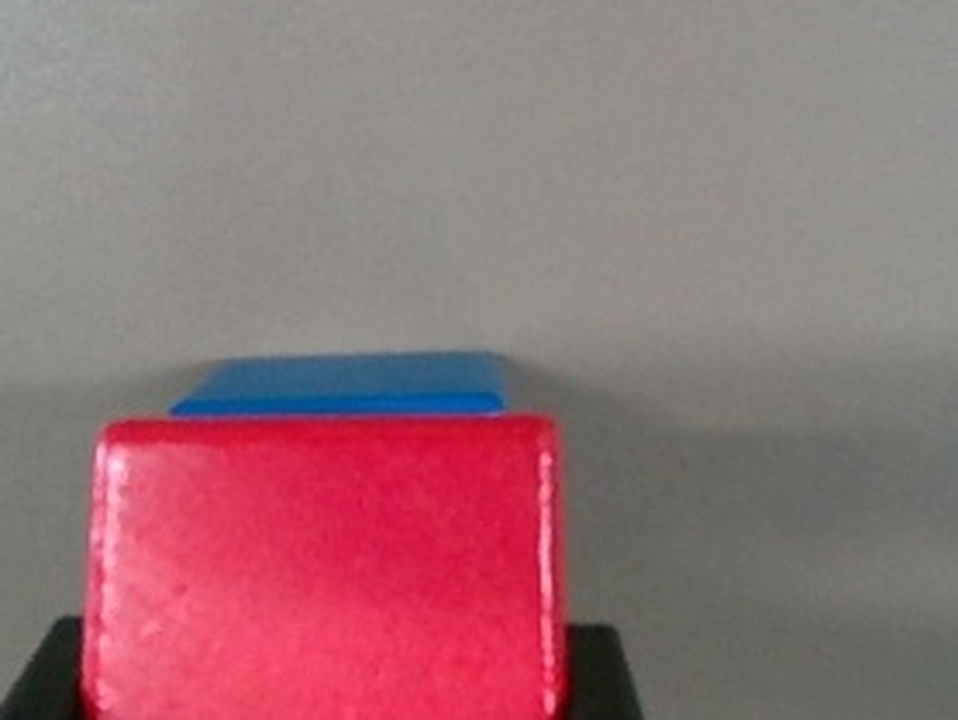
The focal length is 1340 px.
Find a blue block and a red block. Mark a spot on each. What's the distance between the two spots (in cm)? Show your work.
Blue block: at (418, 380), depth ~ 20.5 cm
Red block: at (322, 663), depth ~ 13.3 cm
Gap across the image ~ 2.1 cm
Depth gap = 20.5 - 13.3 = 7.2 cm
Straight-line distance = sqrt(gap across the image**2 + depth gap**2) = sqrt(2.1**2 + 7.2**2) = 7.5 cm
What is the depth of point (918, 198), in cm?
23.6
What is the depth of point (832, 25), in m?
0.235
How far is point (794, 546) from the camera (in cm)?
23.9
